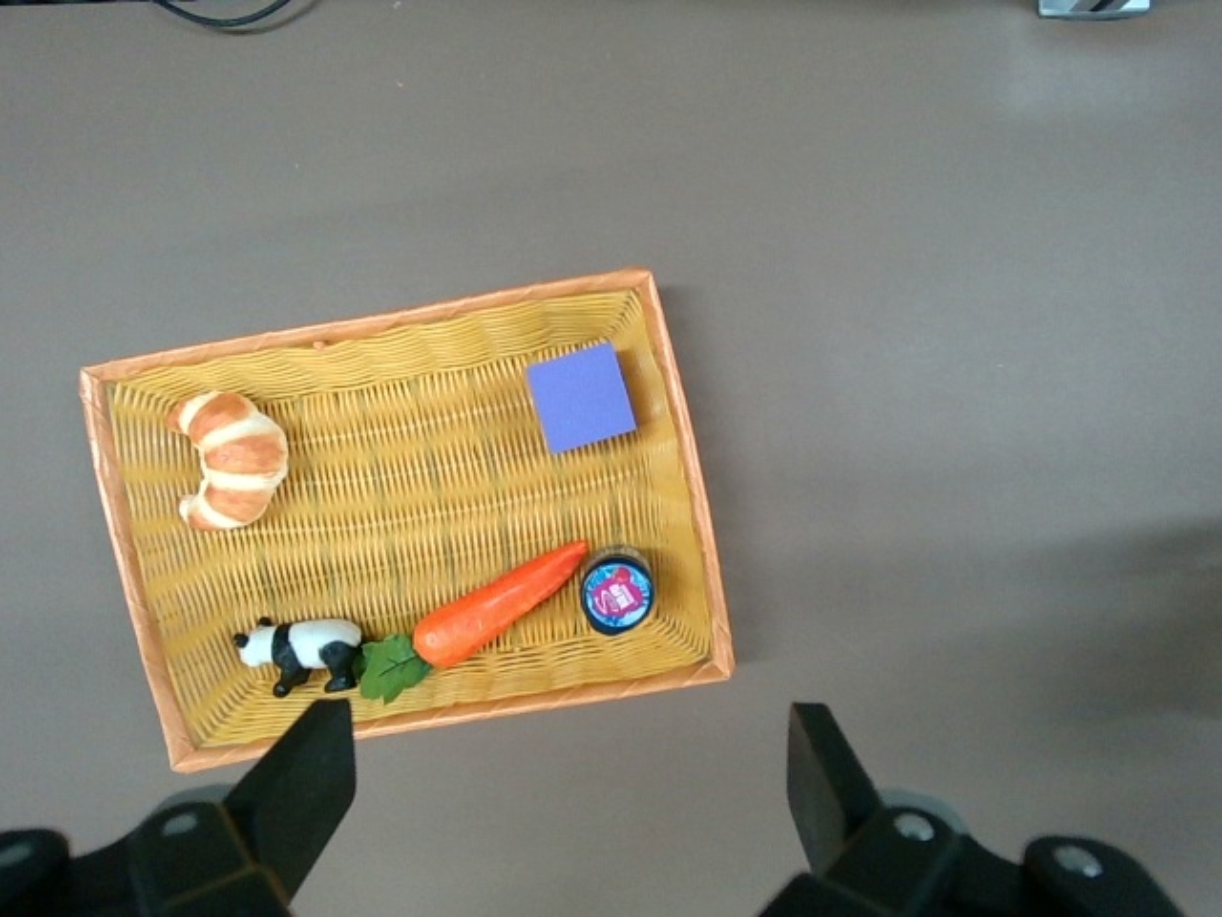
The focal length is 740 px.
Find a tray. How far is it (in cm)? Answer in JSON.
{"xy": [422, 488], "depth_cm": 55.4}
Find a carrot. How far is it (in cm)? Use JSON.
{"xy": [451, 635], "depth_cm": 52.1}
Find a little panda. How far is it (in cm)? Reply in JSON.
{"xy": [298, 648], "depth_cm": 52.5}
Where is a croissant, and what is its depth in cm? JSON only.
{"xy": [239, 440], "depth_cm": 50.4}
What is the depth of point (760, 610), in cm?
56.3
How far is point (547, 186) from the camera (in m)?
0.55
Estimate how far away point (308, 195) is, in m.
0.55
